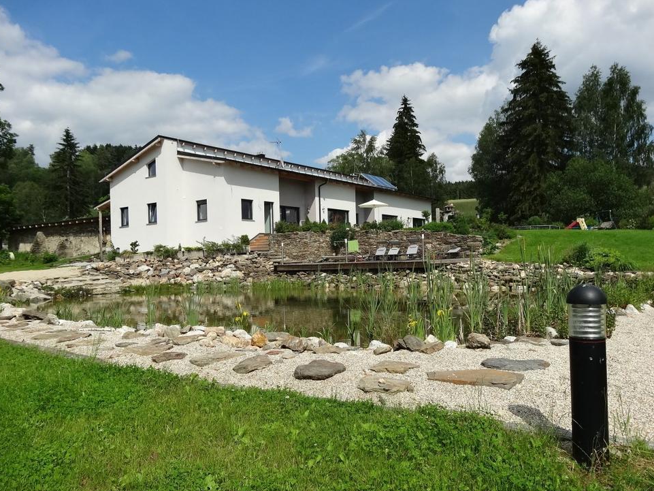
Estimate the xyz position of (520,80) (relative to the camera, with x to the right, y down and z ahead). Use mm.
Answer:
(15134, -12841, 34623)

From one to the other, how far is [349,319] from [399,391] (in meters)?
3.75

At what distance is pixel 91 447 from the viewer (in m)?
2.75

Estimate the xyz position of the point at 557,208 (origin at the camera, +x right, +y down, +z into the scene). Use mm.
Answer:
(14252, -2315, 27387)

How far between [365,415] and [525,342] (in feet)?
10.8

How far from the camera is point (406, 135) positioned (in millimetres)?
47232

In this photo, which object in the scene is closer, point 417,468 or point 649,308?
point 417,468

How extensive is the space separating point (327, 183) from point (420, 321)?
20372mm

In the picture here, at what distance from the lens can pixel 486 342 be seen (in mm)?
5230

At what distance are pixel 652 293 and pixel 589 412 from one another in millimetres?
7737

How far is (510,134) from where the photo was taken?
35.8 m

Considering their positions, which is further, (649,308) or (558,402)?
(649,308)

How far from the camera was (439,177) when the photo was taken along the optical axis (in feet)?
164

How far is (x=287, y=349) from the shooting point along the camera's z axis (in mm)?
5596

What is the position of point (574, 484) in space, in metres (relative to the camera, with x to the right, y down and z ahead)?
(1.24, 1.20, 2.20)

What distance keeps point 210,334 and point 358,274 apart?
7.26m

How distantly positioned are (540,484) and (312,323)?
6716mm

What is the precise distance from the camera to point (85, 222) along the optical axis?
2782cm

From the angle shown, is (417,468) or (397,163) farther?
(397,163)

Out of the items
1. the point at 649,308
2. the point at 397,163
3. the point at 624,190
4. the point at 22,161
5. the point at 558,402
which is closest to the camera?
the point at 558,402

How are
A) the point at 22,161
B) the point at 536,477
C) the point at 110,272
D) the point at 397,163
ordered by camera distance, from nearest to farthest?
1. the point at 536,477
2. the point at 110,272
3. the point at 397,163
4. the point at 22,161

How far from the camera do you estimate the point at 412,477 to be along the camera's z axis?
2297mm

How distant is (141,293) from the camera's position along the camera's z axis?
1584 centimetres
